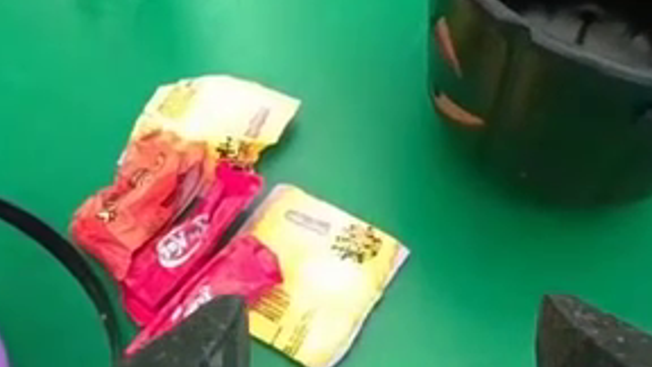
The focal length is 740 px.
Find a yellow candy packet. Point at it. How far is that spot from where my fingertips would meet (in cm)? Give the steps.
Where the fingertips would meet: pixel (394, 333), depth ≈ 10.9 cm
Yellow candy packet: pixel (218, 109), depth ≈ 39.8 cm
Ahead = object depth − fingertip depth = 39.8 − 10.9 = 28.9 cm
Right of the fingertips ≈ -6.7 cm
Down from the fingertips ≈ -7.2 cm
Straight-line distance = √(ahead² + right² + down²) = √(28.9² + (-6.7)² + (-7.2)²) = 30.5 cm
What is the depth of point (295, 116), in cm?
41.5
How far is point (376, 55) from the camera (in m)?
0.437
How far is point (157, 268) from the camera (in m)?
0.351
